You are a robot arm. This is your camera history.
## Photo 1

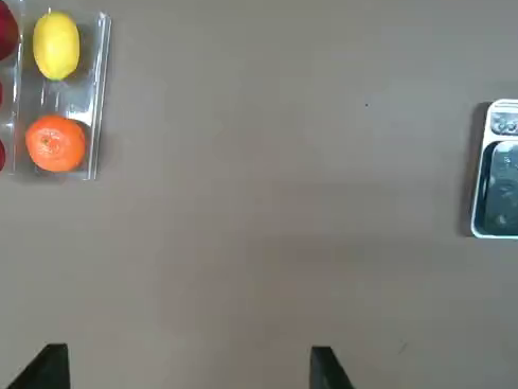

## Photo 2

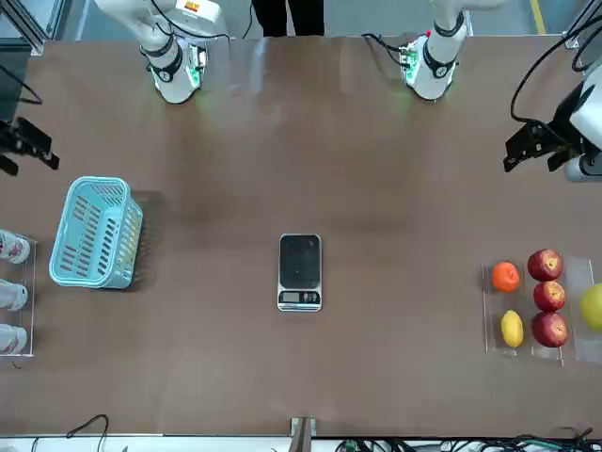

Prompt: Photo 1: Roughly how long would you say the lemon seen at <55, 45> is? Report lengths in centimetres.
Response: 8.2

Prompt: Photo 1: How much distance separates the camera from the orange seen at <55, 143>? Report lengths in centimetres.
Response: 52.4

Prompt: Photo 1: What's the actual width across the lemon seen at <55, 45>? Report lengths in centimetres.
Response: 5.8

